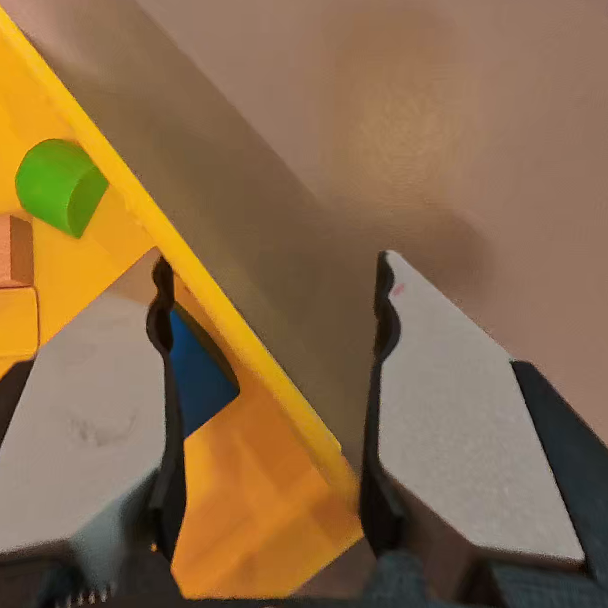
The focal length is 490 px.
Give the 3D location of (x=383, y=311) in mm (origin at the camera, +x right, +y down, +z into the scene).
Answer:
(17, 2, 108)

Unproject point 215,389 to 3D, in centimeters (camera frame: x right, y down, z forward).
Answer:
(-3.2, 3.0, 17.4)

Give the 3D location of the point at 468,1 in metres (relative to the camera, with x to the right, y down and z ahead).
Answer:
(0.066, -0.124, 0.205)

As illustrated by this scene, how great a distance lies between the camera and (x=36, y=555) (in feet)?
0.20

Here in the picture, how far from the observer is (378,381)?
0.09 meters

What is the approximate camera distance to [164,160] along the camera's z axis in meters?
0.22

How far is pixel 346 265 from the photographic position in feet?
0.65

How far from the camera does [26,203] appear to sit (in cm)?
20.4

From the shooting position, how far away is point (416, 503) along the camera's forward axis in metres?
0.07

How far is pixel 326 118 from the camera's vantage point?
20.8 cm

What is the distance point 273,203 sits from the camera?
0.677 ft

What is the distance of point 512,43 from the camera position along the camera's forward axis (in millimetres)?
200
